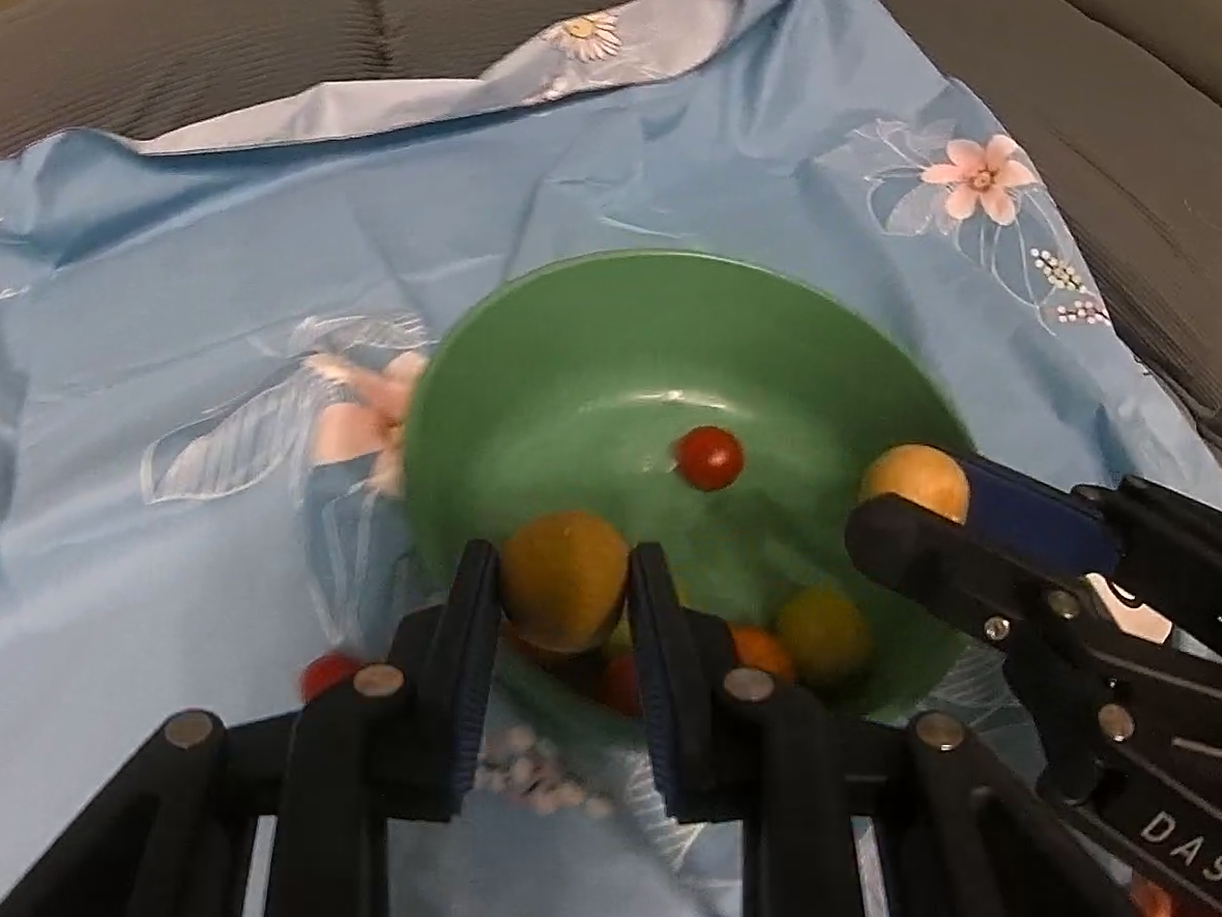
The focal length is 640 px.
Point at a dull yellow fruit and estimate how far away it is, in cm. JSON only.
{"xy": [559, 565], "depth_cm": 10.8}
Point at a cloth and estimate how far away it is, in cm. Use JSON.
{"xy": [77, 480], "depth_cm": 21.0}
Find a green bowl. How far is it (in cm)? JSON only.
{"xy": [559, 396], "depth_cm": 27.9}
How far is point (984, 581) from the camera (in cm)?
9.5
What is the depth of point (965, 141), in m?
0.499
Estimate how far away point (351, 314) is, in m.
0.331
